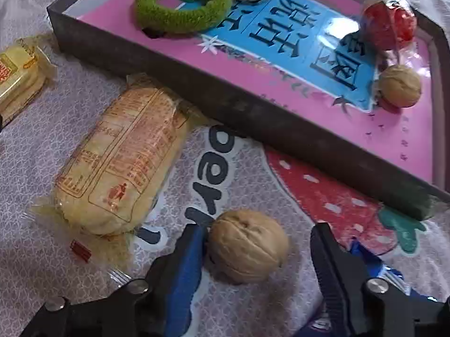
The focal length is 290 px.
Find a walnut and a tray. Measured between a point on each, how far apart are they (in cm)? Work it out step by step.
Walnut: at (248, 245), depth ≈ 11.0 cm
Tray: at (308, 138), depth ≈ 14.9 cm
Difference across the image ≈ 5.3 cm
Depth difference = 14.9 - 11.0 = 3.9 cm
Total distance = sqrt(difference across the image^2 + depth difference^2) = sqrt(5.3^2 + 3.9^2) = 6.6 cm
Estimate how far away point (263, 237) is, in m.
0.111
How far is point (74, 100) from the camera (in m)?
0.148
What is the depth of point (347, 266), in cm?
8.6
